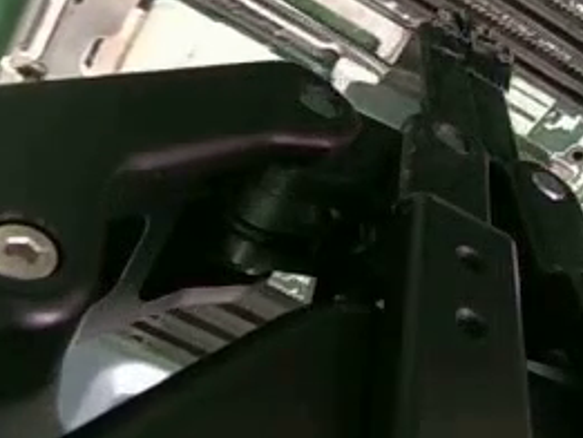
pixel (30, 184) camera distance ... 81 millimetres
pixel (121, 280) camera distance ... 96 millimetres
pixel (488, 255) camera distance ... 94 millimetres
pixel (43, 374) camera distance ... 76 millimetres
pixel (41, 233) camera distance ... 77 millimetres
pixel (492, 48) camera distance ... 146 millimetres
